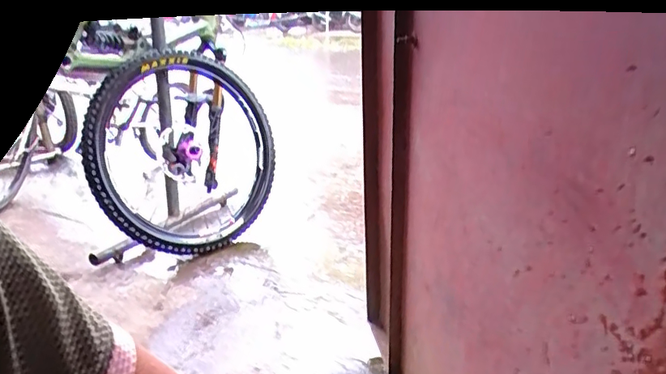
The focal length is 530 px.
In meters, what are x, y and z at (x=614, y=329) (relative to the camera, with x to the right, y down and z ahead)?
(0.218, 0.110, 0.409)

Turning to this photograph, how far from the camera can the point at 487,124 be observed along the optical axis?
1.986 feet

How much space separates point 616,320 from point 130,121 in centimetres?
257.7

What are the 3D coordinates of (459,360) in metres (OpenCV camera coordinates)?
(0.175, 0.240, 0.728)

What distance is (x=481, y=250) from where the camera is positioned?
24.59 inches

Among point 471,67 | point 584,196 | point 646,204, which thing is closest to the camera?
point 646,204

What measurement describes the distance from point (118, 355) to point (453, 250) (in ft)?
1.662

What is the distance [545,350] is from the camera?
504mm

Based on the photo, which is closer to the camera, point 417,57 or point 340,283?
point 417,57

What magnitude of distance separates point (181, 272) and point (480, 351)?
1.228 meters

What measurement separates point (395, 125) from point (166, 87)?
113.0cm

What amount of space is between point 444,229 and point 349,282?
82.2 centimetres

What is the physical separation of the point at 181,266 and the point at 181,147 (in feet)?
1.299

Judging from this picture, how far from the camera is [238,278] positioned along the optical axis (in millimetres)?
1644

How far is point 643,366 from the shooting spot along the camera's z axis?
384 millimetres

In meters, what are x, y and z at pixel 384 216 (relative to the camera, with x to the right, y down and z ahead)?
(0.102, 0.059, 1.045)

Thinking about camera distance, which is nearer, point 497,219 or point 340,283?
point 497,219

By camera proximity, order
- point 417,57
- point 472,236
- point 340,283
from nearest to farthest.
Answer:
point 472,236
point 417,57
point 340,283

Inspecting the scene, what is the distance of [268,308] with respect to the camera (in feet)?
4.779

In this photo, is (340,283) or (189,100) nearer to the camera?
(340,283)

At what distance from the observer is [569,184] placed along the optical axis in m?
0.444

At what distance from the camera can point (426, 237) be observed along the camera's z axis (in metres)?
0.833

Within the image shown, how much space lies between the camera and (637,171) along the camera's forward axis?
1.243 ft
